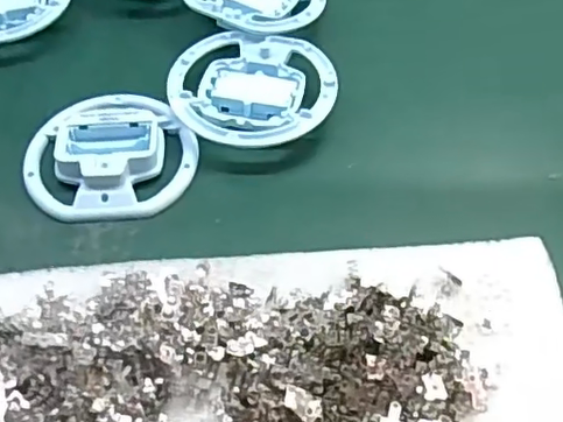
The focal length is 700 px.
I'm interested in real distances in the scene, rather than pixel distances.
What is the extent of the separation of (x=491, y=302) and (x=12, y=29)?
1.210 ft

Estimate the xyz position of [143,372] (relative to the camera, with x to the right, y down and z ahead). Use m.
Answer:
(-0.064, 0.074, 0.325)

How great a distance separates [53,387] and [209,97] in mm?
209

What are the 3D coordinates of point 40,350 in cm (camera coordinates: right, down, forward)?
(-11.2, 6.4, 32.2)

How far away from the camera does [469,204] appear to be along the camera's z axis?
0.409m

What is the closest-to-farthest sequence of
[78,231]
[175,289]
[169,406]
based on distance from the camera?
[169,406]
[175,289]
[78,231]

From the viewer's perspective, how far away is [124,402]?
1.040 feet

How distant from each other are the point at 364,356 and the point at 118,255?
0.147 metres

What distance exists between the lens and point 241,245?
1.272 ft

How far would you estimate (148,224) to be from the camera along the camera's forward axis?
0.395 meters

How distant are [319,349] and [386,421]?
0.040 meters

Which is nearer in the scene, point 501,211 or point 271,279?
point 271,279

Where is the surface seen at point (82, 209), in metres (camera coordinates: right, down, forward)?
(-0.116, -0.001, 0.399)

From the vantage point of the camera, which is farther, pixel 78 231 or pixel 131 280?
pixel 78 231

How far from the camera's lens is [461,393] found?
32.5cm

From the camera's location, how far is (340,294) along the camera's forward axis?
352 millimetres

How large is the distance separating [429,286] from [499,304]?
1.38 inches

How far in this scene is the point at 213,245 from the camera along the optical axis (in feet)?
1.264

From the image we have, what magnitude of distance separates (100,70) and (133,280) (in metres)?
0.192

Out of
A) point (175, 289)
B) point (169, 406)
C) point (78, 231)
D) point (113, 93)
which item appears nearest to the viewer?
point (169, 406)

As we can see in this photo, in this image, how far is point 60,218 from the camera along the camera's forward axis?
0.397 metres

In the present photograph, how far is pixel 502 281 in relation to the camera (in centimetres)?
37.0

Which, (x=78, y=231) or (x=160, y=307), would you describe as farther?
(x=78, y=231)
